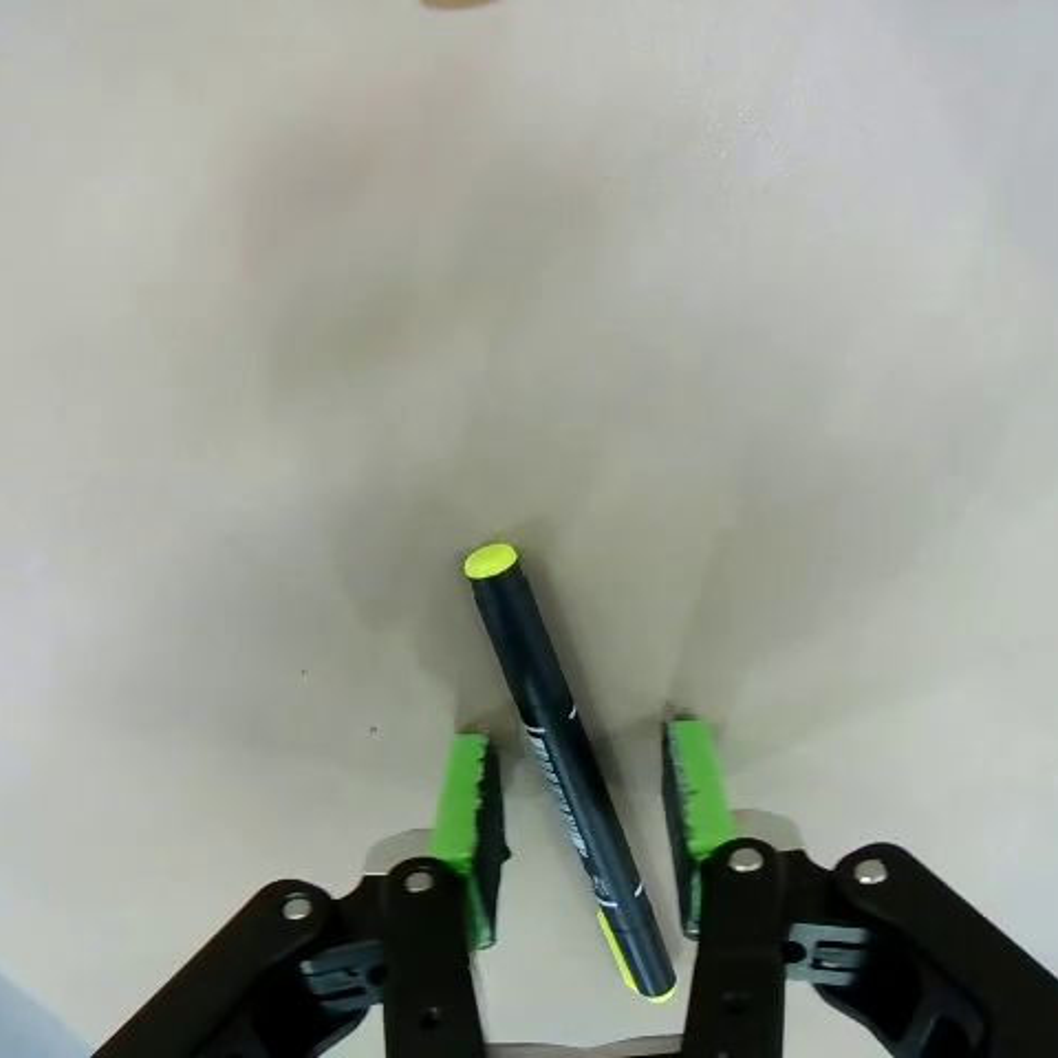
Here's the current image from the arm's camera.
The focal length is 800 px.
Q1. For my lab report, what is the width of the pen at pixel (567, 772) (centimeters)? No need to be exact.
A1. 1 cm

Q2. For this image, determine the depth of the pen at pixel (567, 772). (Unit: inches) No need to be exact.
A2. 6 in

